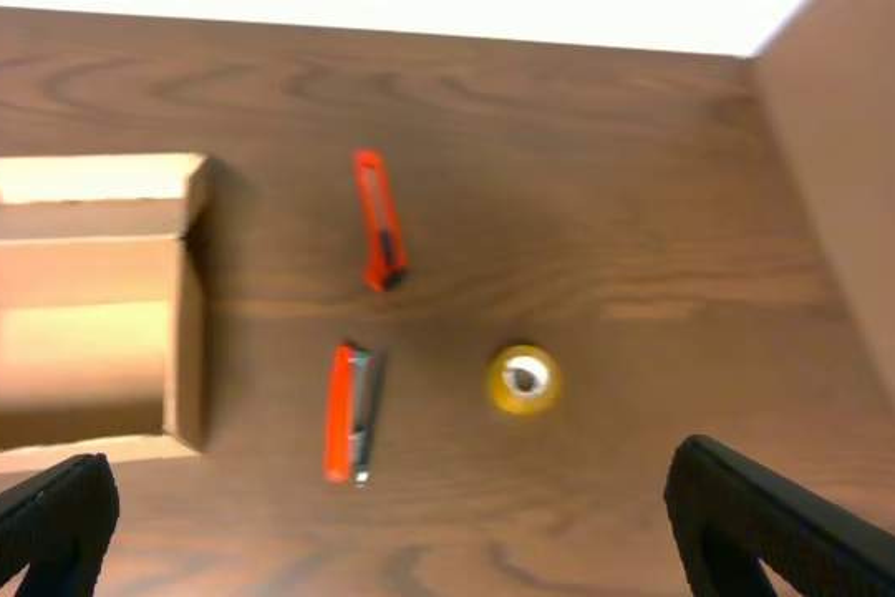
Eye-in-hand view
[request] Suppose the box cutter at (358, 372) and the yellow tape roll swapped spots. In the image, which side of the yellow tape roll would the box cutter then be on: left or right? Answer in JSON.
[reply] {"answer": "right"}
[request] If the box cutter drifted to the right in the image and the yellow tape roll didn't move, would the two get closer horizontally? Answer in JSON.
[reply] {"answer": "yes"}
